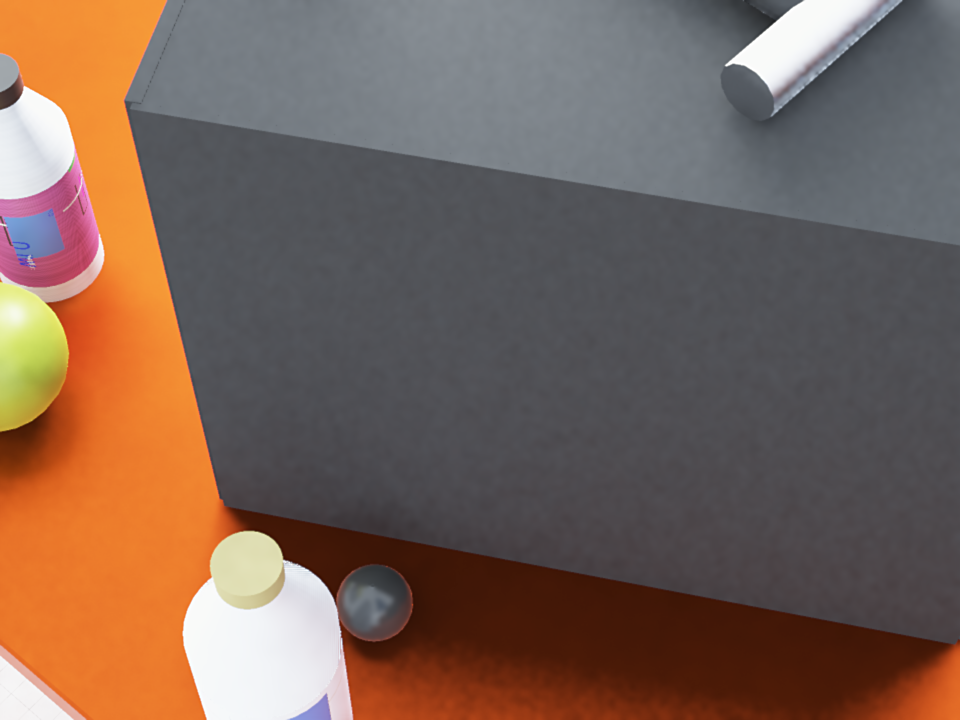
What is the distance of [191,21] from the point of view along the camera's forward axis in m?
0.741

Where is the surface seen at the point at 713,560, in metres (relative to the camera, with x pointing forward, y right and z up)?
(0.918, 0.120, -0.103)

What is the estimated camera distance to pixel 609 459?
85.7 cm

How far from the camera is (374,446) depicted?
0.894 meters

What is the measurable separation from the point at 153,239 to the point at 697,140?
47.7 centimetres

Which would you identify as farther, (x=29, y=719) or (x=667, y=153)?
(x=29, y=719)

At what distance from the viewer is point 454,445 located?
877 mm

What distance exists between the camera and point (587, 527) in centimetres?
91.7

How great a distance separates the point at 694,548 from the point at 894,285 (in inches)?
9.79

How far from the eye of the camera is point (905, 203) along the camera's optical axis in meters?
0.687

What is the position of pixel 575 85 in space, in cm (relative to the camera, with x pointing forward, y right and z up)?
(72.1, 3.9, 11.1)

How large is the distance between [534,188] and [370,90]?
0.080 meters

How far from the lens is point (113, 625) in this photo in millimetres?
942

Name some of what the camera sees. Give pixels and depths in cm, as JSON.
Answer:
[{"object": "bottle", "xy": [265, 638], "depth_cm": 75.4}]

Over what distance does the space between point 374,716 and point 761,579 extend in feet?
0.696

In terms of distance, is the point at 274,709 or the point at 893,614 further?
the point at 893,614

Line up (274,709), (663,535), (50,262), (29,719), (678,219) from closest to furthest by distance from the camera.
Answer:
(678,219), (274,709), (663,535), (50,262), (29,719)

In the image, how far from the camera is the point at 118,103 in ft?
3.767
